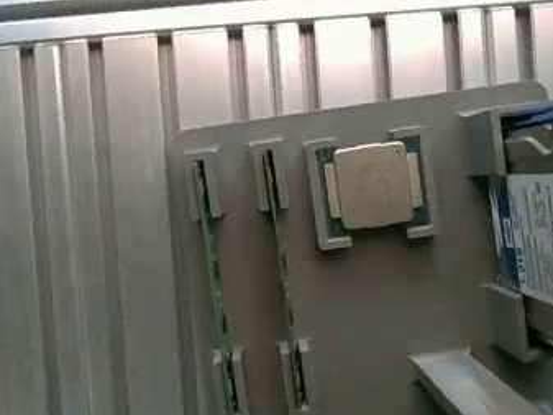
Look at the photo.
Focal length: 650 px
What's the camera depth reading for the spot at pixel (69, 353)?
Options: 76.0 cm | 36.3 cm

36.3 cm

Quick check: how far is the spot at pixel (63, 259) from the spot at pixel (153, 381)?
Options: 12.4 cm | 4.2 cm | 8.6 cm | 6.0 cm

8.6 cm

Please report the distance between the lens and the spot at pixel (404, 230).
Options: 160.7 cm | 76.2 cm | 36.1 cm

36.1 cm

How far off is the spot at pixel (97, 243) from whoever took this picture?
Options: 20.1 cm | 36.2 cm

36.2 cm

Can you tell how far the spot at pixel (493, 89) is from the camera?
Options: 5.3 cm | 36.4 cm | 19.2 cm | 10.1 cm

36.4 cm

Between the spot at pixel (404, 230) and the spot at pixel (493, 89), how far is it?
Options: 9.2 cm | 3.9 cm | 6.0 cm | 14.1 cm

9.2 cm

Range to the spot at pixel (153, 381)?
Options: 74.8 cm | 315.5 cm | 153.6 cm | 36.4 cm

36.4 cm

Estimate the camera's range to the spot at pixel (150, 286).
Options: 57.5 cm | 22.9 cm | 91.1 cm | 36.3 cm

36.3 cm

